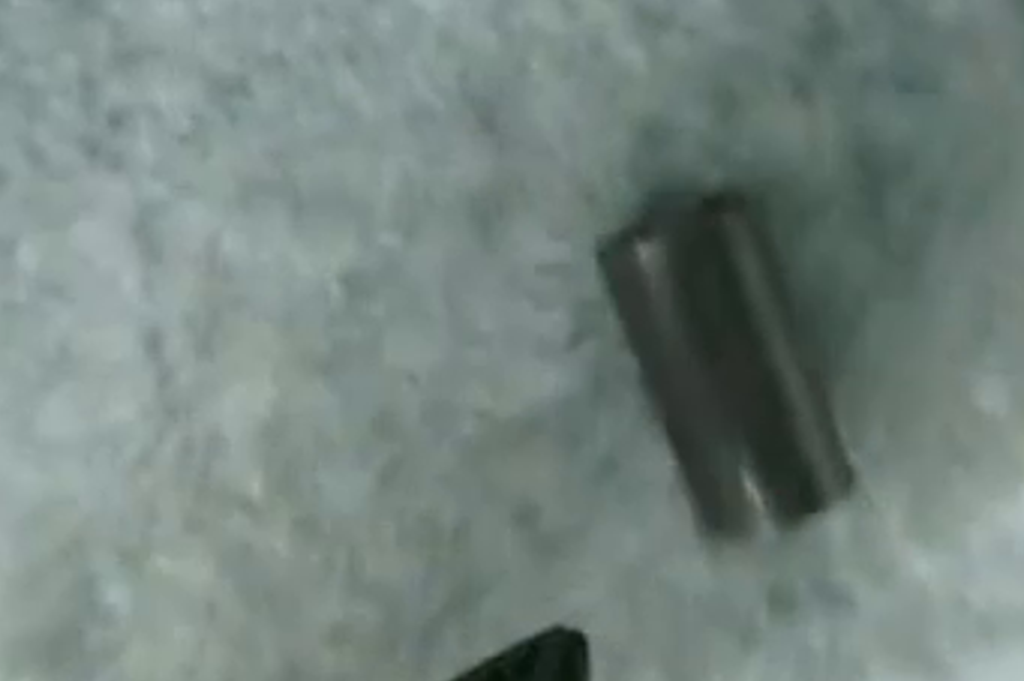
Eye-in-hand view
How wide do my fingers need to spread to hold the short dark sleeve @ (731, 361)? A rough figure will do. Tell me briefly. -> 19 mm wide.
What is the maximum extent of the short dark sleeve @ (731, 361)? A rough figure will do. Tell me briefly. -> Approximately 38 mm.
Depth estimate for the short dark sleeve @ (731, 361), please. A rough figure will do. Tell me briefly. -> 145 mm or so.
